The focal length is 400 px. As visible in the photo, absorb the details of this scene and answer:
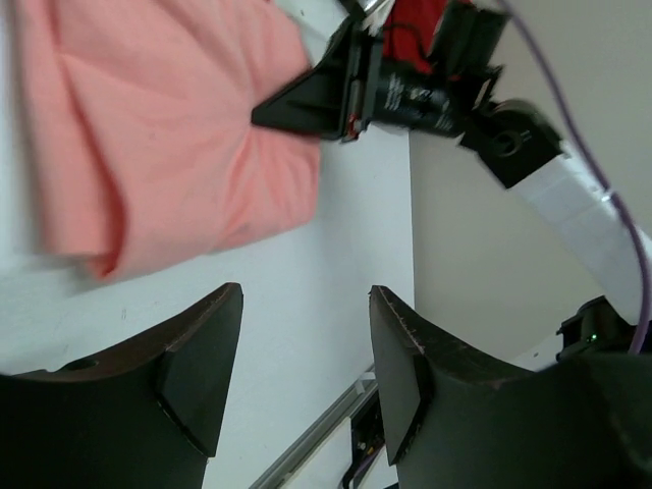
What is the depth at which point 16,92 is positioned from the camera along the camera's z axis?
206 millimetres

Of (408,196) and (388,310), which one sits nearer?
(388,310)

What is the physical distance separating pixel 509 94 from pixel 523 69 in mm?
44

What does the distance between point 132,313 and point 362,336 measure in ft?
1.31

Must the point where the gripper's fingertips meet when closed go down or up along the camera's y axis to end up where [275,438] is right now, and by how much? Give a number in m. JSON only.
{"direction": "down", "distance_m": 0.181}

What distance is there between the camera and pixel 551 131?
36.2cm

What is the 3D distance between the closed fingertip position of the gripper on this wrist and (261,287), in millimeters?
245

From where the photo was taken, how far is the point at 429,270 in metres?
0.84

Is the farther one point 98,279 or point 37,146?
point 98,279

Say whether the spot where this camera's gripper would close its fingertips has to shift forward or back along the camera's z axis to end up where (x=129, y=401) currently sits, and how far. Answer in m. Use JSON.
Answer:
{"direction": "back", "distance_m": 0.086}

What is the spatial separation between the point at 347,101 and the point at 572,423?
1.181 feet

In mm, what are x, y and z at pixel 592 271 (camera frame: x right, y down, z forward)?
(265, 22, 382)

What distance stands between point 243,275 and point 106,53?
0.20 meters

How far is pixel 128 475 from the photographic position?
0.07 m

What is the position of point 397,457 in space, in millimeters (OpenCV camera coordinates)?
(19, 49, 93)

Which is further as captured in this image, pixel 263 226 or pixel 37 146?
pixel 263 226

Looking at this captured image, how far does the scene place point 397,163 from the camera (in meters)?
0.74

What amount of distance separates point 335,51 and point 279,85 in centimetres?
6.0

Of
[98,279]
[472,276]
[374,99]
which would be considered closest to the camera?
[98,279]

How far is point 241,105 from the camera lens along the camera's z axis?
13.70 inches

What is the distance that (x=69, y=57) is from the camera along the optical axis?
22.7 centimetres

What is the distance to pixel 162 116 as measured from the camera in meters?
0.28

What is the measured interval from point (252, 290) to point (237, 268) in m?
0.03

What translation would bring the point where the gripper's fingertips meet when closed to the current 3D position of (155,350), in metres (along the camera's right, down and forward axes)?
(-0.029, 0.005, -0.066)

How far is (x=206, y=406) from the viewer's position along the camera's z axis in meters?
0.10

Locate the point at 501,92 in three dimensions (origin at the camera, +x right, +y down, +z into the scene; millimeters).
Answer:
(334, -284, 722)

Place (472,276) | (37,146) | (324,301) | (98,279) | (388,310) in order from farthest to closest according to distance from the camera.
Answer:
1. (472,276)
2. (324,301)
3. (98,279)
4. (37,146)
5. (388,310)
